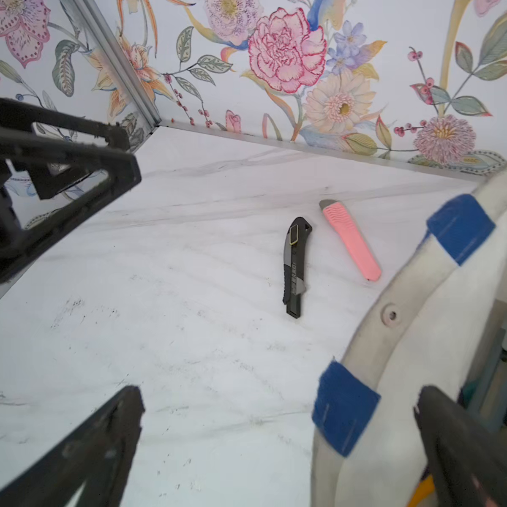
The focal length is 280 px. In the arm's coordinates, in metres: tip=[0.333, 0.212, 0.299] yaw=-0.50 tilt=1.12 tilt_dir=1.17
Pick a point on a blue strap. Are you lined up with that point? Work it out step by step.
Blue strap: pixel (347, 400)
Spot straight below the gripper: (329, 451)
Offset right in the image ≈ 0.023 m
Offset up in the image ≈ 0.014 m
Image right, in the arm's axes = (cos(yaw), sin(yaw)) = (cos(-0.50), sin(-0.50)) = (0.878, -0.479)
Image up, in the arm's axes = (-sin(yaw), cos(yaw)) = (0.479, 0.878)
Move = offset right × image right + offset up × image up = 0.023 × (0.878, -0.479) + 0.014 × (0.479, 0.878) = (0.027, 0.001) m
Target = tip + move = (0.333, 0.212) + (0.027, 0.001) = (0.360, 0.213) m
Distance to move = √(0.027² + 0.001²) = 0.027 m
Lined up (within 0.02 m)? 0.027 ≥ 0.02, so no
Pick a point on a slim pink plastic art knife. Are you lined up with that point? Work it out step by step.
Slim pink plastic art knife: pixel (333, 208)
Spot straight below the gripper: (329, 451)
Offset right in the image ≈ 0.039 m
Offset up in the image ≈ 0.314 m
Image right, in the arm's axes = (cos(yaw), sin(yaw)) = (cos(-0.50), sin(-0.50)) = (0.878, -0.479)
Image up, in the arm's axes = (-sin(yaw), cos(yaw)) = (0.479, 0.878)
Move = offset right × image right + offset up × image up = 0.039 × (0.878, -0.479) + 0.314 × (0.479, 0.878) = (0.185, 0.257) m
Target = tip + move = (0.333, 0.212) + (0.185, 0.257) = (0.518, 0.469) m
Distance to move = √(0.185² + 0.257²) = 0.317 m
Lined up (within 0.02 m)? 0.317 ≥ 0.02, so no
